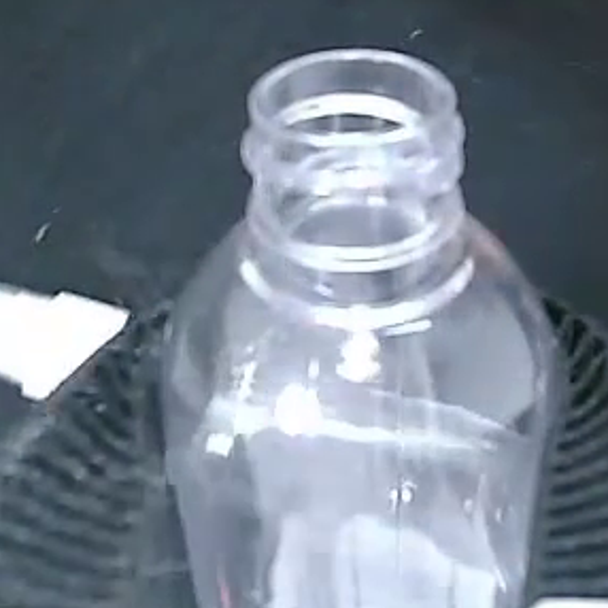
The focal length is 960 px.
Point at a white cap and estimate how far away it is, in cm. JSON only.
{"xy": [26, 339], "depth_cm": 23.6}
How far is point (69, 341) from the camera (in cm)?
23.6
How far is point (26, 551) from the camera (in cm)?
8.8
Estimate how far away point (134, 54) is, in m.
0.23
